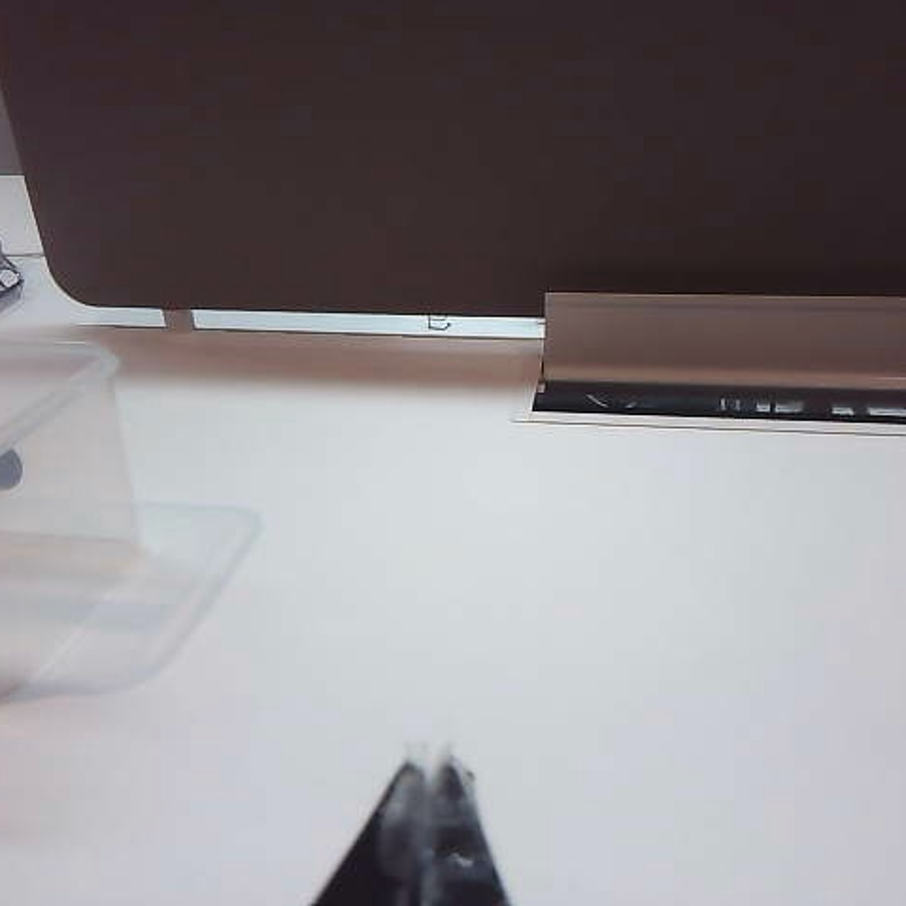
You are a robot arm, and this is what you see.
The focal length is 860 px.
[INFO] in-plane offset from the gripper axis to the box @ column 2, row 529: left 7.8 inches, down 5.0 inches
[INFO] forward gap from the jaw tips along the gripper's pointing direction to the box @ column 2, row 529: 8.5 inches
